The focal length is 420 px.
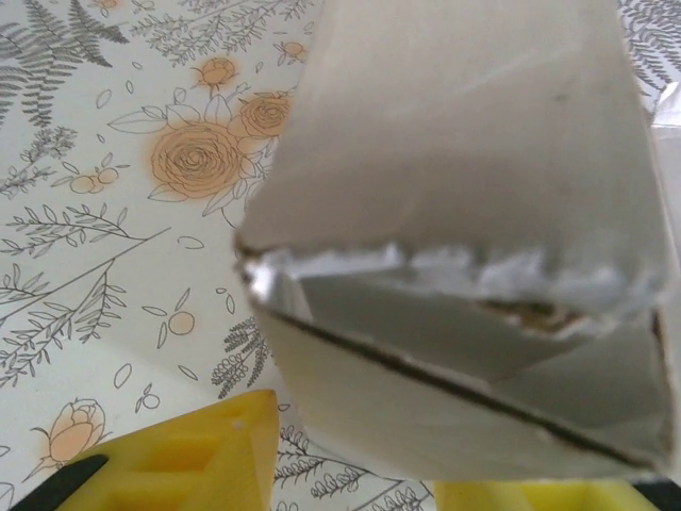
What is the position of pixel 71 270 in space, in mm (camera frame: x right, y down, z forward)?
(-104, 6, 157)

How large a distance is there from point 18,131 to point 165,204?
7.7cm

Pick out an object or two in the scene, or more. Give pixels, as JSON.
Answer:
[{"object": "paper box", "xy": [447, 192]}]

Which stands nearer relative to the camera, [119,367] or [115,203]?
[119,367]

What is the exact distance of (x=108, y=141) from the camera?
0.186 m

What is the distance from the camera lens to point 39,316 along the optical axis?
0.148 meters

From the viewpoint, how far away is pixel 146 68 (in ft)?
0.684

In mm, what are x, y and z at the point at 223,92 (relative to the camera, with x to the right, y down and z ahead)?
(-61, -83, 208)

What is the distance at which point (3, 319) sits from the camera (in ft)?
0.480

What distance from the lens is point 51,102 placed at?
0.191 metres

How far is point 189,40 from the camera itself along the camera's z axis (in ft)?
0.725

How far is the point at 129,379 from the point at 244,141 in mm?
114

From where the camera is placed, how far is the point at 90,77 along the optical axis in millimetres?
201

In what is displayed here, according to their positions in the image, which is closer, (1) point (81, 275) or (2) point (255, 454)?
(2) point (255, 454)

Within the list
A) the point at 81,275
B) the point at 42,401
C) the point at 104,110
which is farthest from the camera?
the point at 104,110

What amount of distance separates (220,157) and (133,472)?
0.501 ft

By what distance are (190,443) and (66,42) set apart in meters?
0.228

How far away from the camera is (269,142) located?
19.7cm
